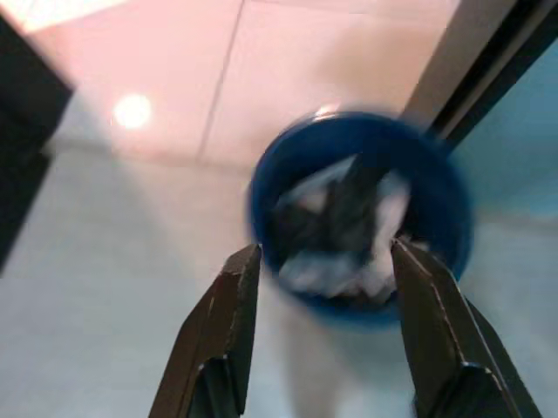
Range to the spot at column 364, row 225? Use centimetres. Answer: 53.9 cm.
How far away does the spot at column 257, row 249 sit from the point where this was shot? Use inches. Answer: 4.3 in.
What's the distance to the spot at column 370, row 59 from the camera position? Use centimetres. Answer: 87.7 cm.
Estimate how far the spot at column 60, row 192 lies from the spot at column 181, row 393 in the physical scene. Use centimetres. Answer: 89.1 cm.
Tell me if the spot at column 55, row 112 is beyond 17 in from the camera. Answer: Yes.
